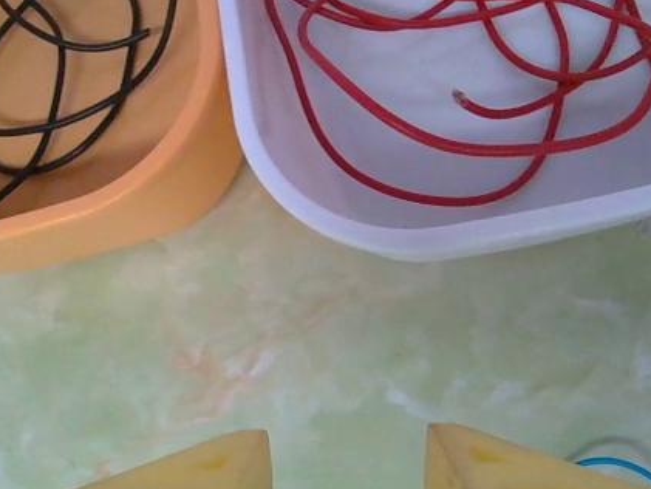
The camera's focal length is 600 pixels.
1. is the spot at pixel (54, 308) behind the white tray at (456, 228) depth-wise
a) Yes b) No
a)
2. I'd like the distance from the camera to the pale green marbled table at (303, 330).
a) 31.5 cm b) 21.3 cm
b)
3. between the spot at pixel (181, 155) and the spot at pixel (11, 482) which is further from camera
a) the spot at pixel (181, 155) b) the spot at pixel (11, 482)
b)
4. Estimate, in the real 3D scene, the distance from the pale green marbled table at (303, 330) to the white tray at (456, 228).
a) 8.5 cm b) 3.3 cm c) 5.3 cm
a)
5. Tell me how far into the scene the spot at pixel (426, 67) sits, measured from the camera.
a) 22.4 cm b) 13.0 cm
a)
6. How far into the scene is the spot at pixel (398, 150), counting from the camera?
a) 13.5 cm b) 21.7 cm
b)
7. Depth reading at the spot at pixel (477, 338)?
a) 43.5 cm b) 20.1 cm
b)
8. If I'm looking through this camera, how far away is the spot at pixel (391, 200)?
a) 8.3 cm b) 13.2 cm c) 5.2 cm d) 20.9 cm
d)
